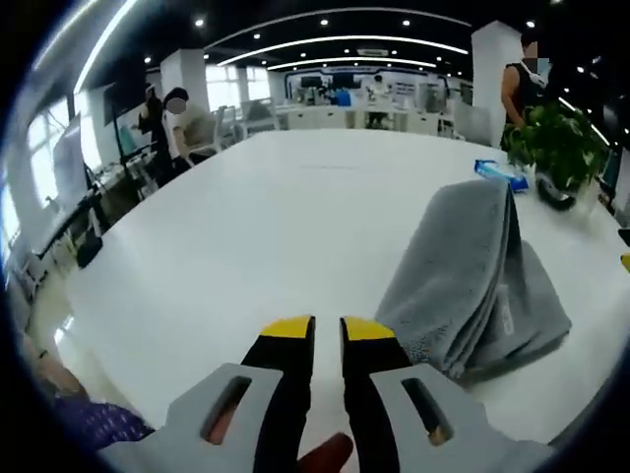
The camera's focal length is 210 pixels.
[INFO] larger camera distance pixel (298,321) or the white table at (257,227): white table at (257,227)
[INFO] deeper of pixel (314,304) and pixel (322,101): pixel (322,101)
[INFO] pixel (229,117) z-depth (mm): 2369
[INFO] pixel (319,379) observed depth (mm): 134
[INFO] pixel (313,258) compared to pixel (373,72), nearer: pixel (313,258)
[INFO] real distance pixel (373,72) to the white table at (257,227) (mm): 6496
